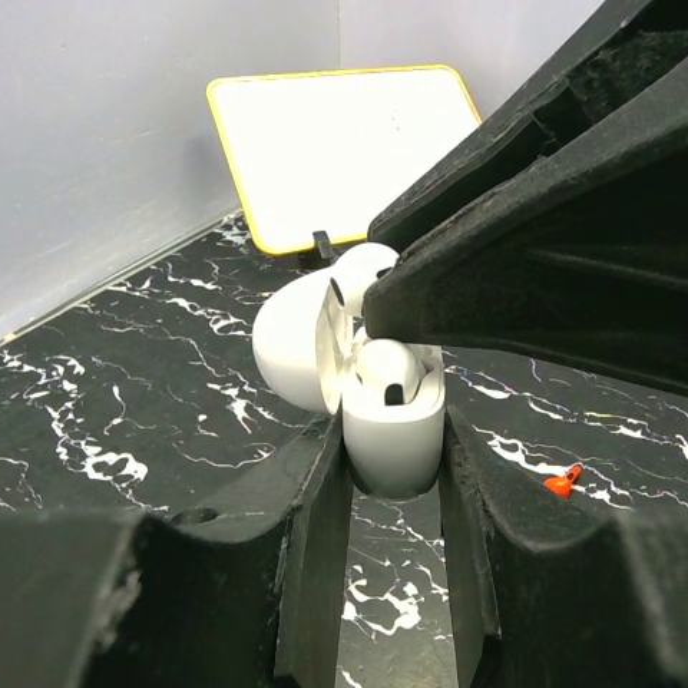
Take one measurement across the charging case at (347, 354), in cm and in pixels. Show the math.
Actual size ~ 5.1 cm
Opposite edges: (310, 274), (413, 497)
Size in pixels = sqrt((413 - 310)**2 + (497 - 274)**2) = 246 px
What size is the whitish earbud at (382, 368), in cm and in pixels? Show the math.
Actual size ~ 1.4 cm
Opposite edges: (356, 356), (418, 386)
Size in pixels = sqrt((418 - 356)**2 + (386 - 356)**2) = 69 px
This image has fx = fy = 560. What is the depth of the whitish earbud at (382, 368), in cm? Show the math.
Depth = focal length * actual size / size in pixels = 560 * 1.4 / 69 = 11.4 cm
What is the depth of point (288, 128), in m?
0.577
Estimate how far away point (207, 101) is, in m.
0.614
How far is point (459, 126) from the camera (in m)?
0.647
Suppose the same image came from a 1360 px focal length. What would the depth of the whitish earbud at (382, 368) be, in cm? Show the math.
Depth = focal length * actual size / size in pixels = 1360 * 1.4 / 69 = 27.6 cm
